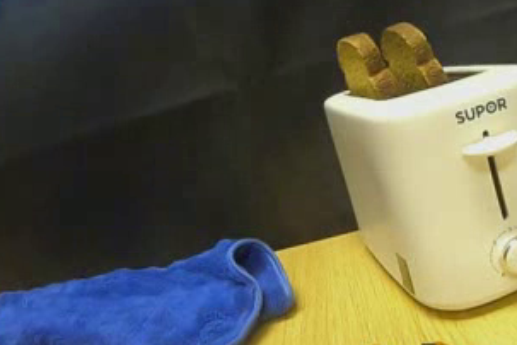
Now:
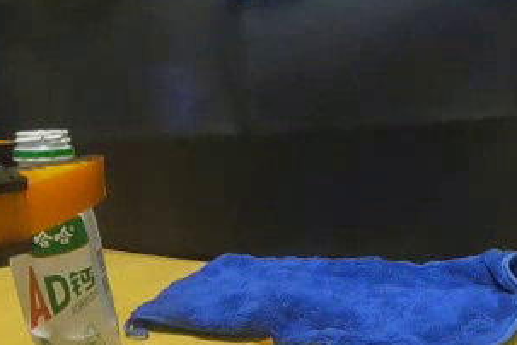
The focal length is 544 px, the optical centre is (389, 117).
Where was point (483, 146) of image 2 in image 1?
[201, 129]
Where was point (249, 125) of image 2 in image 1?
out of view
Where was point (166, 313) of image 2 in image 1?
out of view
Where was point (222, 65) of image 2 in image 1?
out of view
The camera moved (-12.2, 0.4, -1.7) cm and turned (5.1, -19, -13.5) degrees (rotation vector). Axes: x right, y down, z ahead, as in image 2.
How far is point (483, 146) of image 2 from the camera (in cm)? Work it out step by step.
In image 1: (201, 129)
Lens distortion: too large to triangulate
Depth ≈ 61.5 cm
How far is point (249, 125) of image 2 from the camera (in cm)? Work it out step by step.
In image 1: out of view, so can't triangulate
Depth ≈ 64.1 cm
